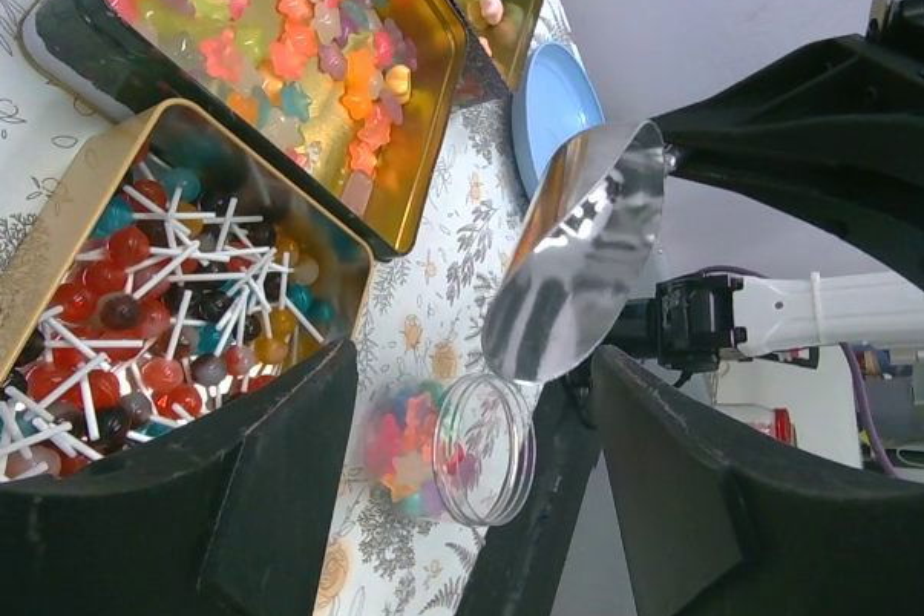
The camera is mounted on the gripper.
Q1. gripper to the metal scoop at (593,215): go left or go right?
A1. right

Q2. After a 5.8 cm push forward along its pointing axis, is the end effector still shy of the gold tin at (186,138)? Yes or no?
A2. Yes

Q3. How far forward, along the gripper's axis, is the metal scoop at (593,215) from the tips of the jaws? (Unit: centimetres) Digits only.
A3. 5.8

Q4. Is the gold tin at (186,138) sitting left or right of the fingertips?
A4. left

Q5. Fingertips: closer than 10 cm to the jar at (451,452)? Yes or no?
A5. No

